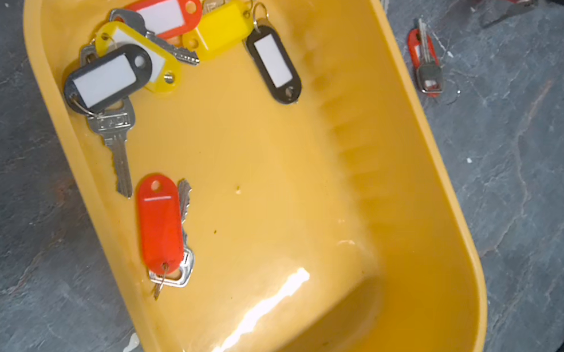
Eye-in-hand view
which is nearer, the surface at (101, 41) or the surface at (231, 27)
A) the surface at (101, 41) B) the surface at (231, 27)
A
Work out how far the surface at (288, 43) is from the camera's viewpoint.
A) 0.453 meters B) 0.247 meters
B
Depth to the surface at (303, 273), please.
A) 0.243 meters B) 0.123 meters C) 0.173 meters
A
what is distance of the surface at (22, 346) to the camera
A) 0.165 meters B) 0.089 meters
A
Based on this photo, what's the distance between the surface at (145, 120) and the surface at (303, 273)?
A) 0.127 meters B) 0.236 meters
A
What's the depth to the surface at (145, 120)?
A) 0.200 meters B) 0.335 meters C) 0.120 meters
A
